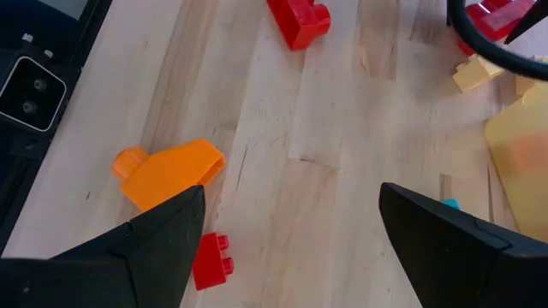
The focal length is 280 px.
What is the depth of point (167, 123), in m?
0.23
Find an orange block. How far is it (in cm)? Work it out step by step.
Location: (157, 175)
Edge pixels: (121, 186), (213, 146)
Size in the image = √((213 - 121)² + (186 - 146)²) = 100 px
Real size ≈ 6.7 cm
Depth = focal length × real size / size in the image = 280 × 6.7 / 100 = 18.8 cm
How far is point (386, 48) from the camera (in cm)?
26.9
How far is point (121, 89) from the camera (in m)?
0.24
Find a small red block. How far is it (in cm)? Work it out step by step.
Location: (214, 266)
Edge pixels: (206, 235), (216, 284)
Size in the image = √((216 - 206)² + (284 - 235)²) = 50 px
Real size ≈ 3.1 cm
Depth = focal length × real size / size in the image = 280 × 3.1 / 50 = 17.4 cm
